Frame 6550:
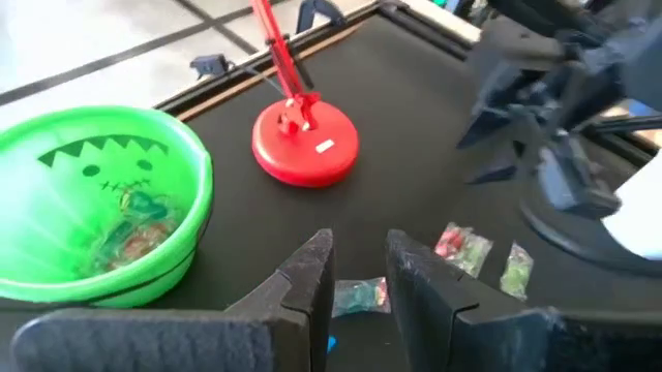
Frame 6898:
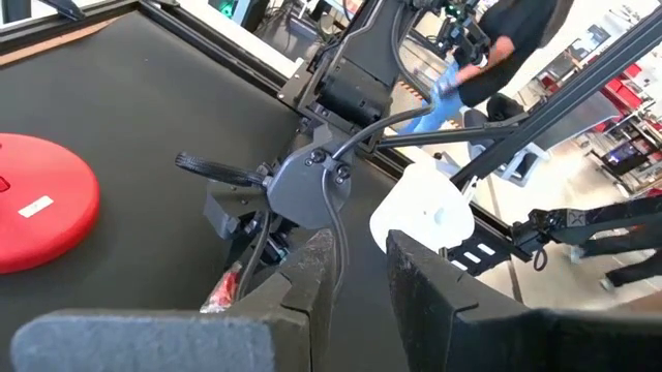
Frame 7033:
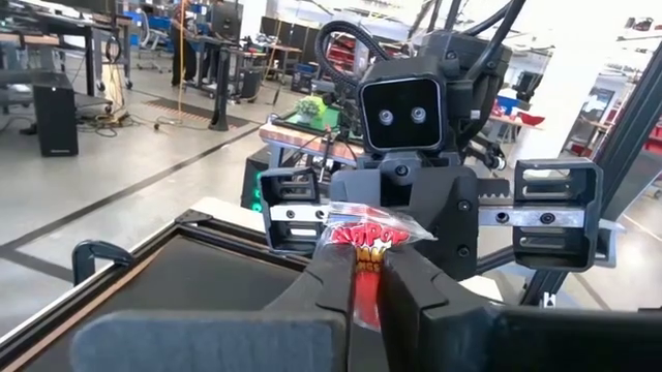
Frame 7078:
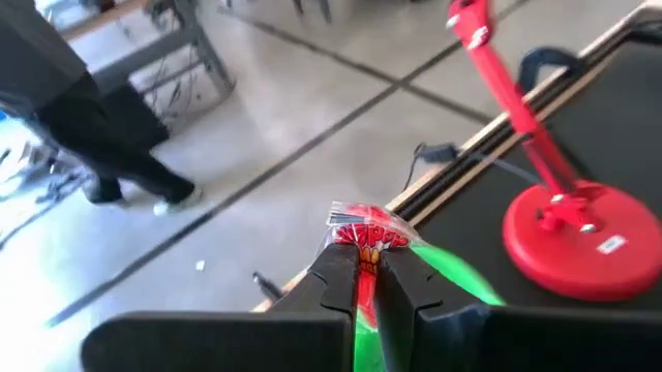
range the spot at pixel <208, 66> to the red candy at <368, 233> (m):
3.58
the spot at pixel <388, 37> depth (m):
2.78
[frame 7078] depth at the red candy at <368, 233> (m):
0.09
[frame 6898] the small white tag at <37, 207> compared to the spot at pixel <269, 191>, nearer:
spot at pixel <269, 191>
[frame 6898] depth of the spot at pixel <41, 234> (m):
0.30
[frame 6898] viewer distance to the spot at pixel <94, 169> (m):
0.39
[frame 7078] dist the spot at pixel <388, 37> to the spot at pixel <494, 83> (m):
2.71
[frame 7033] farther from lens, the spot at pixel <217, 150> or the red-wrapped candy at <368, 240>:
spot at pixel <217, 150>
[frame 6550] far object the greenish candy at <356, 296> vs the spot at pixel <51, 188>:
greenish candy at <356, 296>
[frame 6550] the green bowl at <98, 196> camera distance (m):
0.33
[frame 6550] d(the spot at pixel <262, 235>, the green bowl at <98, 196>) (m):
0.17
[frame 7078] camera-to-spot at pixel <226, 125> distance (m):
2.54
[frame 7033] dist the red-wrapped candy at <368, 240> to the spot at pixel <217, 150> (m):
3.85
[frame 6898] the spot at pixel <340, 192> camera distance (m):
0.26
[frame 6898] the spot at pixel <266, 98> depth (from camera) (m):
0.66
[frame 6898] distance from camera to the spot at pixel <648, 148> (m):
4.61
